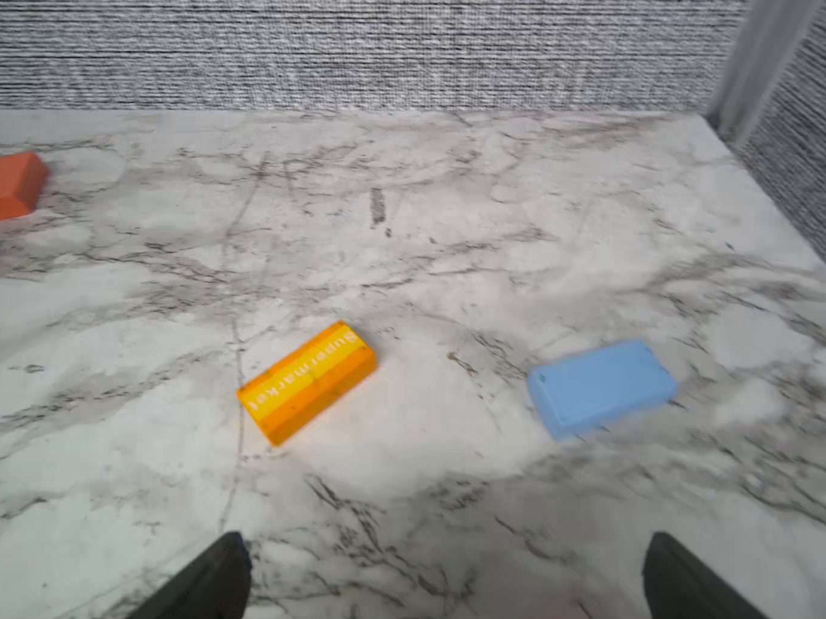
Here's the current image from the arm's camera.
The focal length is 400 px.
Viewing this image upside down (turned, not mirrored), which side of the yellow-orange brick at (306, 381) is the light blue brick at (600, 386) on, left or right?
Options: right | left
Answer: left
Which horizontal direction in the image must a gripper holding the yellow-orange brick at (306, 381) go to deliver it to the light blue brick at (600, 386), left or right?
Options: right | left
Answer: right
